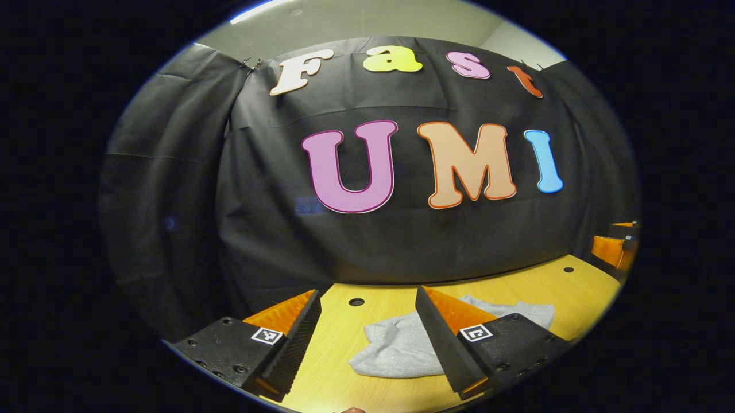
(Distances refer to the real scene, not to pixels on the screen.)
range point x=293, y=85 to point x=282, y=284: 84 cm
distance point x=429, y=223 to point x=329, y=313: 43 cm
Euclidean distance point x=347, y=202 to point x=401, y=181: 17 cm
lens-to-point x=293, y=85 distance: 50 cm
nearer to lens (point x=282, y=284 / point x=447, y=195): Point x=447, y=195
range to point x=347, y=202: 53 cm
